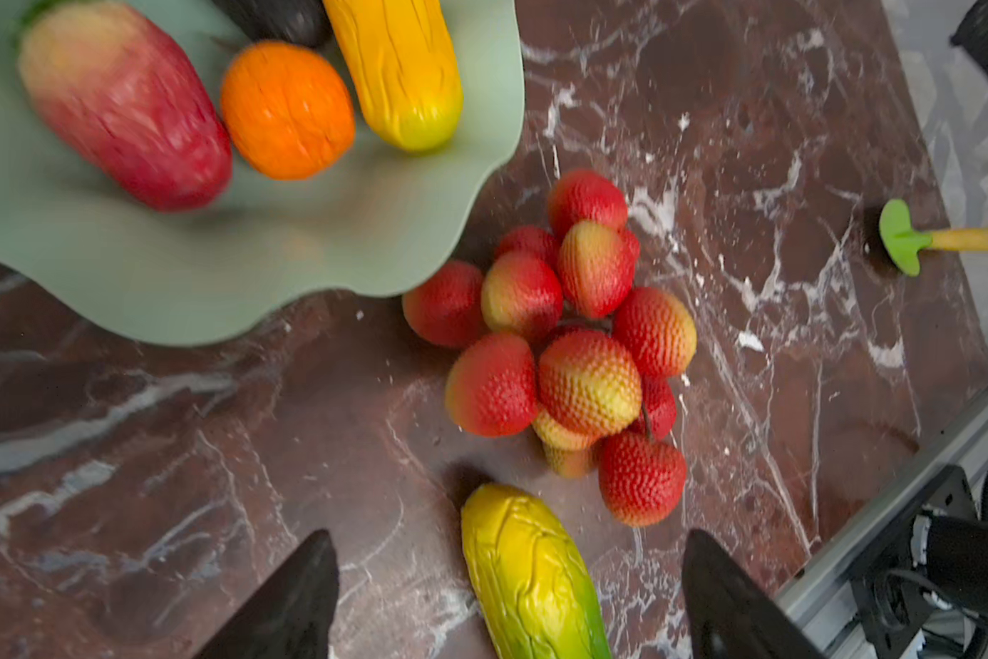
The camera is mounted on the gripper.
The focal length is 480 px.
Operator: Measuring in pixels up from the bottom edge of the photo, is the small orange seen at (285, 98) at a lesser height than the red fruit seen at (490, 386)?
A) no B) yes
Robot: A) no
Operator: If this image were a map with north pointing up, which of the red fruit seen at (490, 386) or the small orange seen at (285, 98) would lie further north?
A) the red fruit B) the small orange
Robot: B) the small orange
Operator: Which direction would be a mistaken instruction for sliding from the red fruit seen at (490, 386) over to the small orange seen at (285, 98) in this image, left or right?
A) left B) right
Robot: B) right
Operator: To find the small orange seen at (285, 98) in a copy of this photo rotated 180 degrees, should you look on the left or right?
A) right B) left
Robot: A) right
